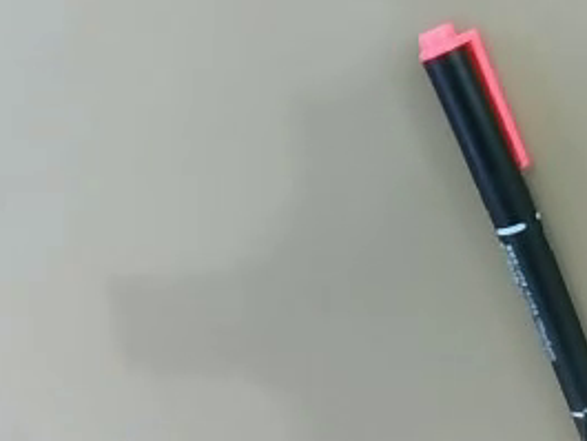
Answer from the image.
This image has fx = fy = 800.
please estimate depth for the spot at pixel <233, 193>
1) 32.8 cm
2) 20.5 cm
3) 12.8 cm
2)
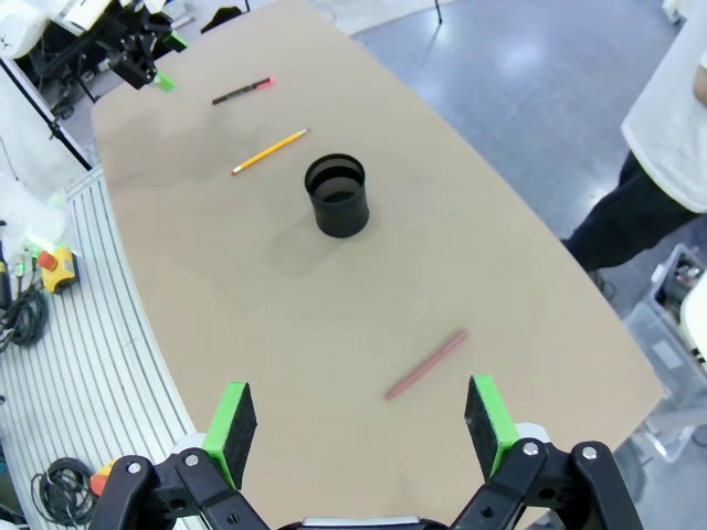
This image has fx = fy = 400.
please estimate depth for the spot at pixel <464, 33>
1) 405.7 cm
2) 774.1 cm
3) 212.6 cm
3)
